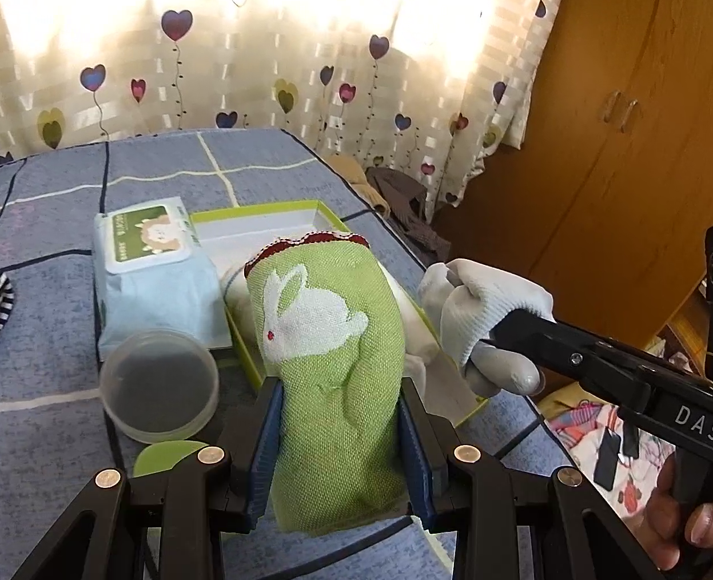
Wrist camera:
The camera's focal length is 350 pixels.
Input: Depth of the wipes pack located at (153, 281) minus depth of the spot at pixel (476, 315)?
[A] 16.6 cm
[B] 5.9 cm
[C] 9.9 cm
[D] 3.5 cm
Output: [B] 5.9 cm
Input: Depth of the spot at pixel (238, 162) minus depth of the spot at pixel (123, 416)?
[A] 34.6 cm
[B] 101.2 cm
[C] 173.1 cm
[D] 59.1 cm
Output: [A] 34.6 cm
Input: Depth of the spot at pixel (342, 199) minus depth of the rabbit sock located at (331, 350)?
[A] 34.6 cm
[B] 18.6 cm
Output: [A] 34.6 cm
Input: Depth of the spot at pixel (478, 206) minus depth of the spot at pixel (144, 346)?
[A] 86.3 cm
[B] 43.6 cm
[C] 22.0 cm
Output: [A] 86.3 cm
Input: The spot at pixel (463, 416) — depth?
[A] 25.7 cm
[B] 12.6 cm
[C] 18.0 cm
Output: [A] 25.7 cm
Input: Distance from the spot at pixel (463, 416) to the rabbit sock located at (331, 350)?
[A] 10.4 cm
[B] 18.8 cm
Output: [B] 18.8 cm
